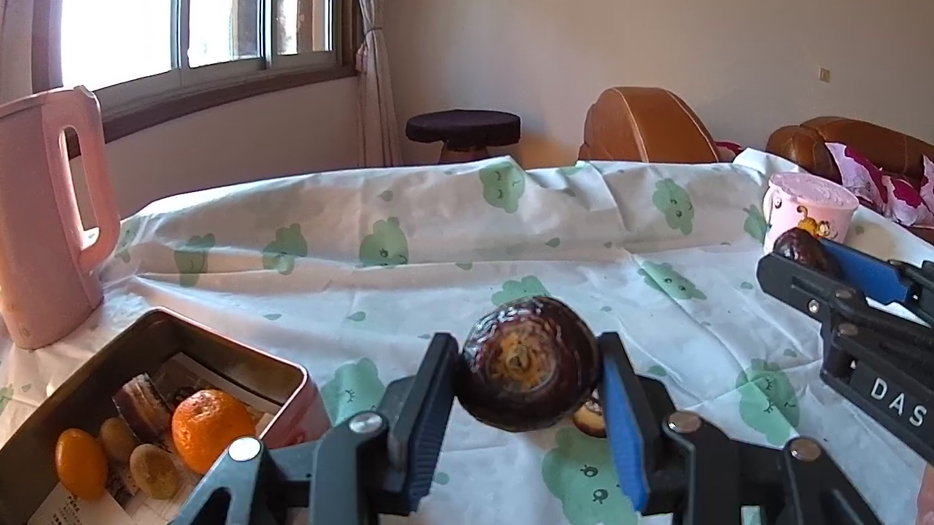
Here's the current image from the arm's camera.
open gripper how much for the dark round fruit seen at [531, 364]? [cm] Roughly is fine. I'd say 4 cm.
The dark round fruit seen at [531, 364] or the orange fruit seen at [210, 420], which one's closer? The dark round fruit, it seems.
